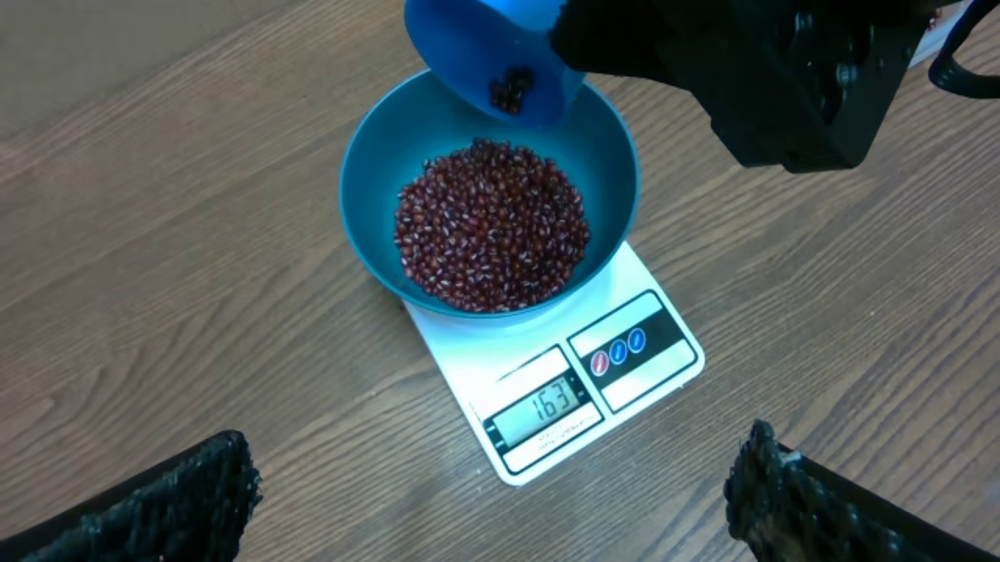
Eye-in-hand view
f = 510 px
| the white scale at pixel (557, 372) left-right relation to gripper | Right |
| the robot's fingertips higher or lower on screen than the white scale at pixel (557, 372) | Lower |
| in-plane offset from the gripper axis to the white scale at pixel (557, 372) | 3.5 cm to the right / 12.2 cm down |
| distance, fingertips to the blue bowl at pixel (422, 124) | 27.3 cm |
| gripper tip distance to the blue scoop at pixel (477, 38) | 20.0 cm |
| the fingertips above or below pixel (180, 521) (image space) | Above |
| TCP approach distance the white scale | 19.5 cm |
